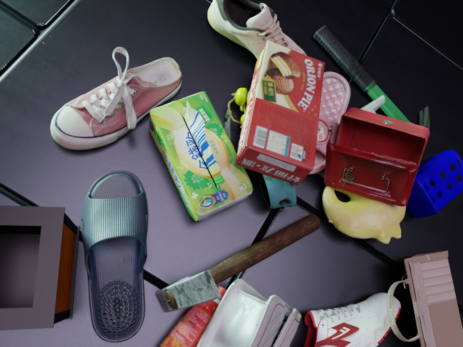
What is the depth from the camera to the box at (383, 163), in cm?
78.8
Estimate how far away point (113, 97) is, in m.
0.68
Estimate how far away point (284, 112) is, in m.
0.71
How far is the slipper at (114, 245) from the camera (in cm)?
66.6
